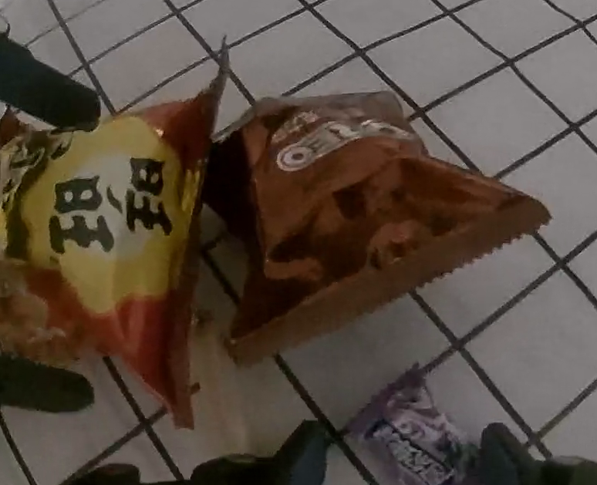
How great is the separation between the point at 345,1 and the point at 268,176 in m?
0.135

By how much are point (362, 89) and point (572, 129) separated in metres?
0.083

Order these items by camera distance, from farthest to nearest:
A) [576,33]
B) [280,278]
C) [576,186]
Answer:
[576,33], [576,186], [280,278]

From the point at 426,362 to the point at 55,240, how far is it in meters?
0.113

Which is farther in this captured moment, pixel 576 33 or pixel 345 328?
pixel 576 33

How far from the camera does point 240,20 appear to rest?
0.240m

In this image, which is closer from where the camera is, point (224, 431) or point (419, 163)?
point (419, 163)

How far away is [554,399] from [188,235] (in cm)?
12.0

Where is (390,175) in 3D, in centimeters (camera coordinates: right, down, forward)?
(2.2, -1.6, 13.6)

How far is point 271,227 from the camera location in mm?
135

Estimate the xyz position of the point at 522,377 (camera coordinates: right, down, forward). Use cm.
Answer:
(6.9, 4.2, 16.6)

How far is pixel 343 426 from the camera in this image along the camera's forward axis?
0.166 metres

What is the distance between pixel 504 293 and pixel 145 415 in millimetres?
123

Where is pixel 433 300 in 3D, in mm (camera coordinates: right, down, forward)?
(43, 18, 180)

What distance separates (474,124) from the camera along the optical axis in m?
0.206

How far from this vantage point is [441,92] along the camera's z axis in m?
0.214

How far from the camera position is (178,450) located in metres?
0.167

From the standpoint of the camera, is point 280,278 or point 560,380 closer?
point 280,278

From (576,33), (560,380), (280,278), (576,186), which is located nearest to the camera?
(280,278)

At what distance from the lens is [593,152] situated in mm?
198

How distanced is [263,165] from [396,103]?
58 millimetres

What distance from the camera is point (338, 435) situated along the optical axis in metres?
0.165

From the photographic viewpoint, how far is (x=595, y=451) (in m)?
0.154
